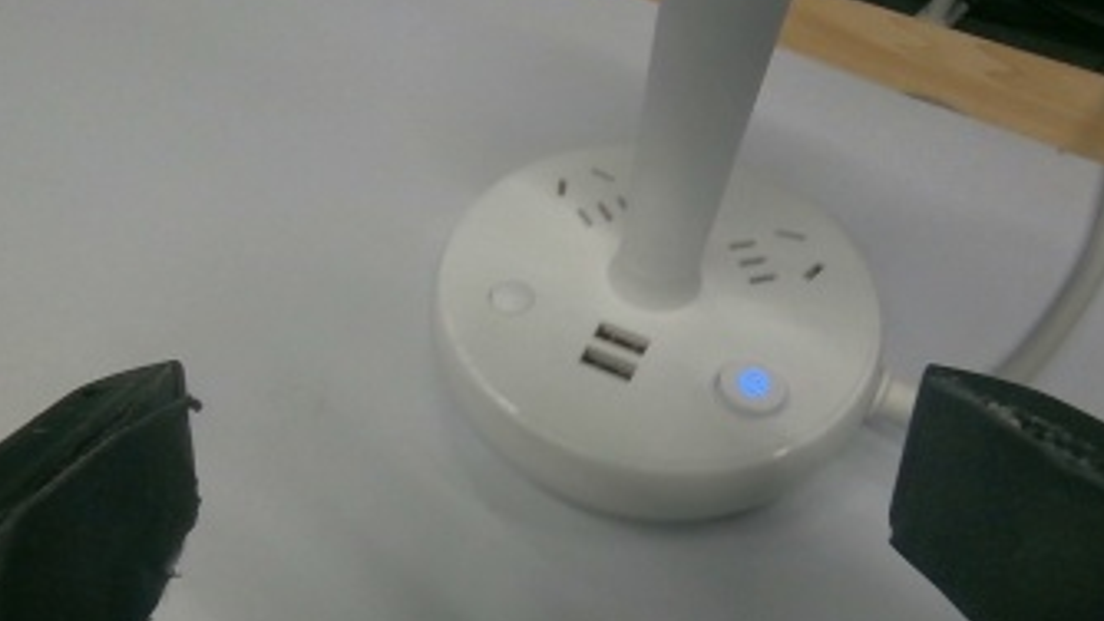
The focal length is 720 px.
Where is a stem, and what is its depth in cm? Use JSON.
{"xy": [705, 104], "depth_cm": 14.0}
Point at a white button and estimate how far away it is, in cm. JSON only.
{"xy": [510, 298], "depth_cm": 18.9}
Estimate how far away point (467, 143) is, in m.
0.274
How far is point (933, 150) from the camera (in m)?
0.265
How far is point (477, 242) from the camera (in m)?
0.202
